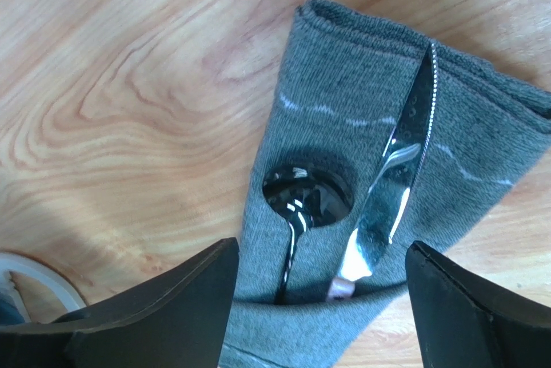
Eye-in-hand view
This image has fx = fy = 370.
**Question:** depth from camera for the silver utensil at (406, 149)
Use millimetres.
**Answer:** Roughly 137mm

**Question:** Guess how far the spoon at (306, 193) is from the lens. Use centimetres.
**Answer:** Roughly 15.9cm

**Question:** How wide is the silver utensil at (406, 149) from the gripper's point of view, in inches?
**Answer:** Roughly 0.5in

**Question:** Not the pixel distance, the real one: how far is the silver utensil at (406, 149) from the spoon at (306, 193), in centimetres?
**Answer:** Roughly 4.6cm

